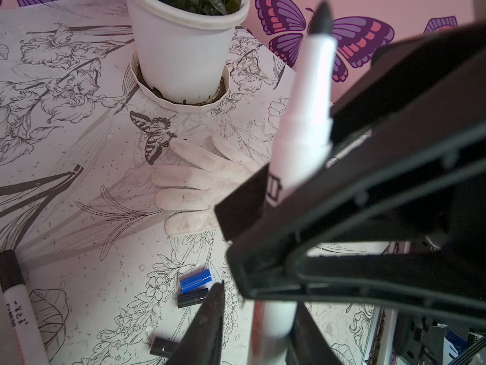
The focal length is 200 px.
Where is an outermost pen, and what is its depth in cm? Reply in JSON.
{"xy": [301, 147], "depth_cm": 5.0}
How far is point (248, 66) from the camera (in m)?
0.446
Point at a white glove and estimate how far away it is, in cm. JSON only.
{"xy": [220, 174], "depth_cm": 30.8}
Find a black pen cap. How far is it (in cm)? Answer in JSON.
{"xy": [11, 264], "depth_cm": 19.1}
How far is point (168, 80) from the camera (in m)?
0.302
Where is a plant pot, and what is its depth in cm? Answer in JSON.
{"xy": [181, 41], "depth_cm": 24.7}
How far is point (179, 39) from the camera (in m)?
0.243
